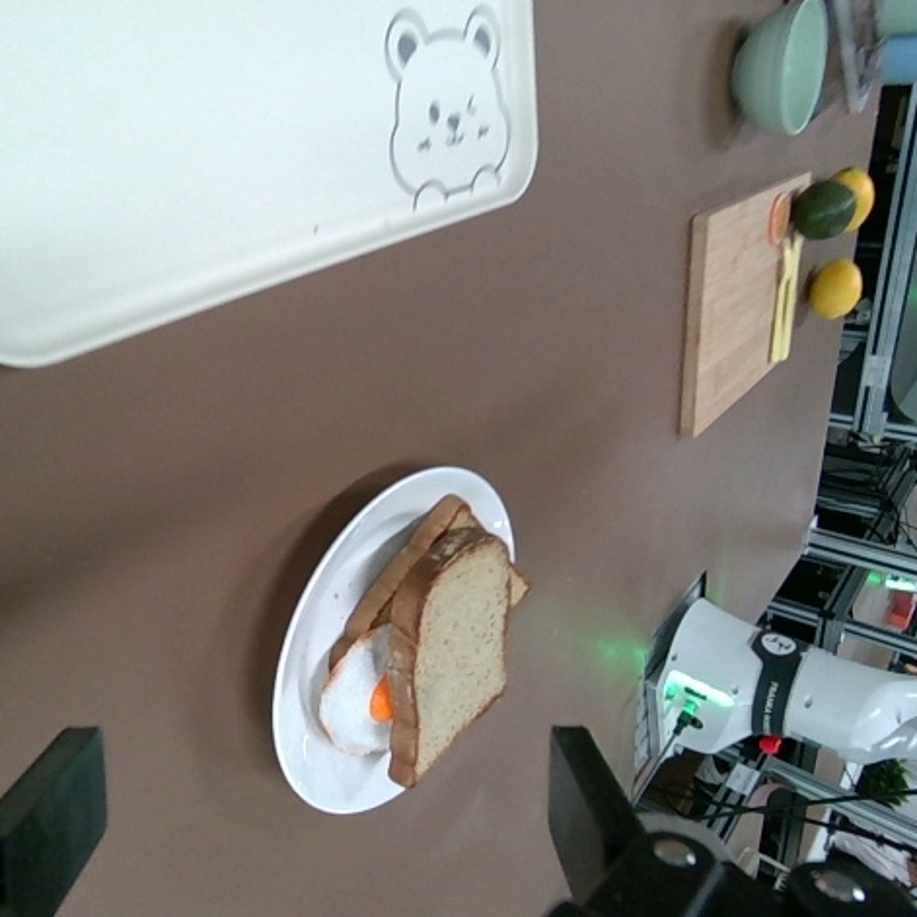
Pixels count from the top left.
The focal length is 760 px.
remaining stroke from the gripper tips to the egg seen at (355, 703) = 27.3cm
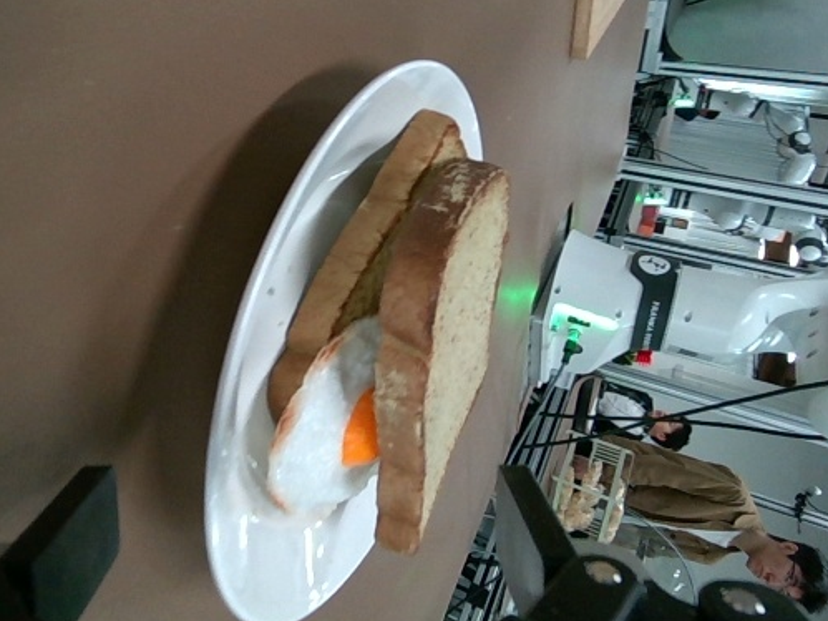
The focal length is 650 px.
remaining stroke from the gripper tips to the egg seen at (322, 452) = 7.4cm
